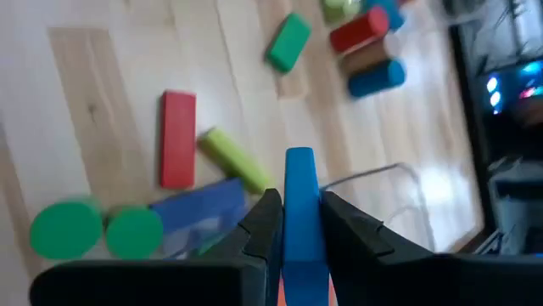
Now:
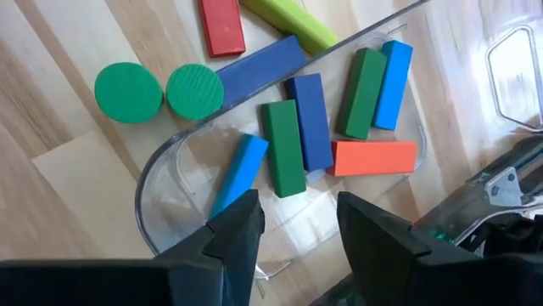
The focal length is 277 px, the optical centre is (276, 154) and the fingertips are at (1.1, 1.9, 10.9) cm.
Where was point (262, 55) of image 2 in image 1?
[207, 192]
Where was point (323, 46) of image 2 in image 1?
[261, 189]
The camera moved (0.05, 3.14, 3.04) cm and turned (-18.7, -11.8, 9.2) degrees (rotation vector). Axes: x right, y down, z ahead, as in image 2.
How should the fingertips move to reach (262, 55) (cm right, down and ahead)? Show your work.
In image 1: (207, 192)
Lens distortion: small
Corrected for the turn = (207, 192) rotated by (18.7, 11.8, -9.2) degrees = (265, 107)
Shift in y = 107 - 55 = 52 px
Pixels from centre = 107 - 154 = -47 px
Depth = (focal length · move down - pixels from centre · move ahead) / shift = (277 · 3.14 - (-47) · 3.04) / 52 = (869.78 - (-142.88)) / 52 = 1012.66 / 52 = 19.5 cm
Right of the camera = (x - centre x) · depth / focal length = (262 - 276) · 19.5 / 277 = -1.0 cm
Down from the camera = (y - centre y) · depth / focal length = (55 - 154) · 19.5 / 277 = -7.0 cm
From the fingertips = (right, down, depth) - fingertips = (-1.0, -7.0, 19.5) - (1.1, 1.9, 10.9) = (-2.1, -8.9, 8.6) cm
If I closed now, would that point be between the fingertips? no
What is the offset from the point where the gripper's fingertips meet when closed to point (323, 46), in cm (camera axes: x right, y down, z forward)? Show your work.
In image 1: (261, 189)
Lens distortion: small
Corrected for the turn = (261, 189) rotated by (18.7, 11.8, -9.2) degrees = (317, 95)
Shift in y = 95 - 46 = 49 px
Pixels from centre = 95 - 154 = -59 px
Depth = (focal length · move down - pixels from centre · move ahead) / shift = (277 · 3.14 - (-59) · 3.04) / 49 = (869.78 - (-179.36)) / 49 = 1049.14 / 49 = 21.4 cm
Right of the camera = (x - centre x) · depth / focal length = (323 - 276) · 21.4 / 277 = 3.6 cm
Down from the camera = (y - centre y) · depth / focal length = (46 - 154) · 21.4 / 277 = -8.3 cm
From the fingertips = (right, down, depth) - fingertips = (3.6, -8.3, 21.4) - (1.1, 1.9, 10.9) = (2.5, -10.2, 10.5) cm
If I closed now, would that point be between the fingertips? no
